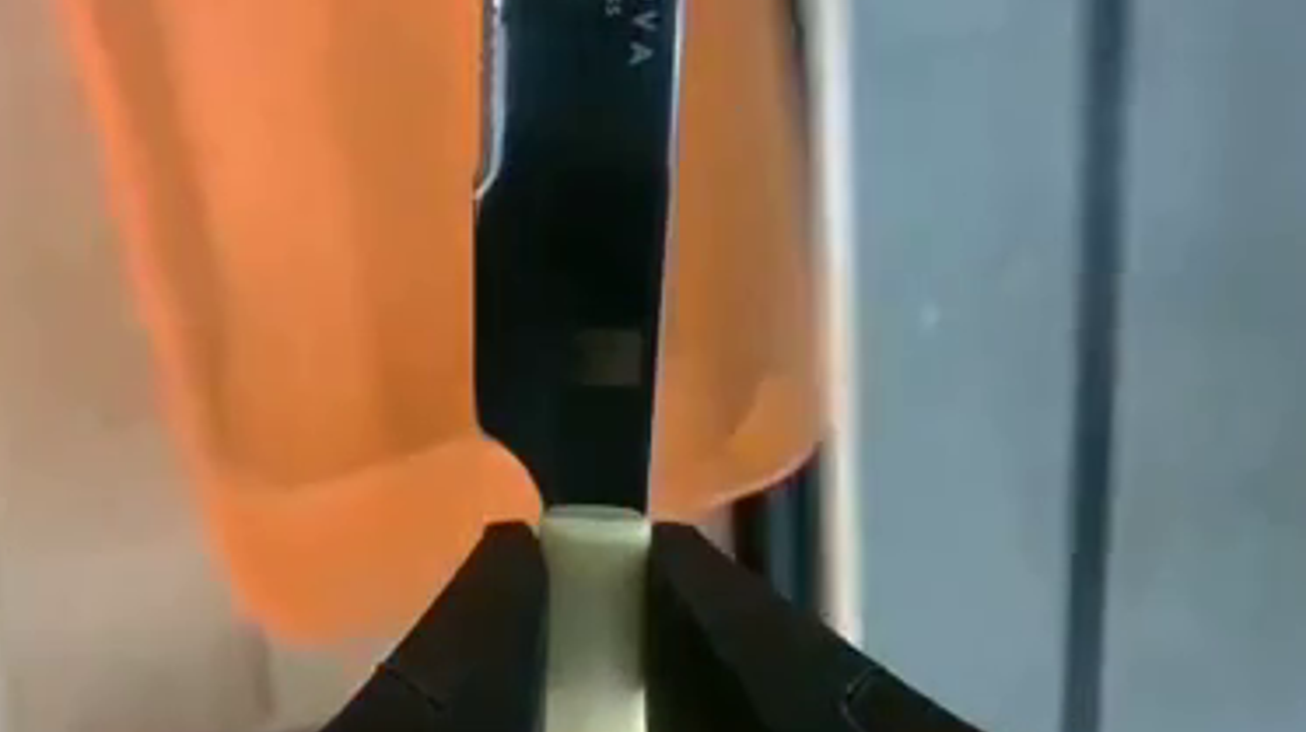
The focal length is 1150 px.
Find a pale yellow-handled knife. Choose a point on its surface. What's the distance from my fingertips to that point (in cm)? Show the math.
Where the fingertips would meet: at (615, 593), depth ~ 10.9 cm
Pale yellow-handled knife: at (582, 225), depth ~ 9.7 cm
Forward = object depth - fingertip depth = 9.7 - 10.9 = -1.2 cm
Right of the fingertips ~ -0.4 cm
Down from the fingertips ~ -3.3 cm
Total distance = sqrt(forward**2 + right**2 + down**2) = sqrt((-1.2)**2 + (-0.4)**2 + (-3.3)**2) = 3.5 cm
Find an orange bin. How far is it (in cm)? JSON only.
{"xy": [309, 187], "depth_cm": 25.9}
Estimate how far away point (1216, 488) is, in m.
1.726
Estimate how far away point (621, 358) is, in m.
0.100
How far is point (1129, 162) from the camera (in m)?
1.540
